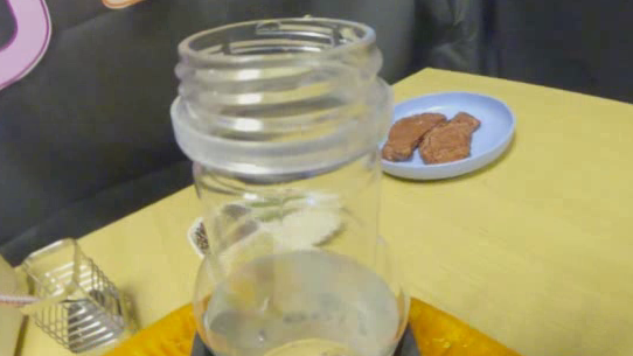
The camera is separated from pixel 252,348 by 0.101 m.
The distance between the lens and pixel 111,260 is 0.386 m.
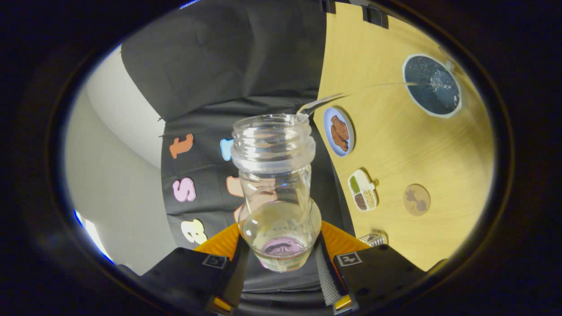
The camera is separated from pixel 242,99 by 1.074 m.
The distance between the lens and pixel 321,169 is 0.788 m.
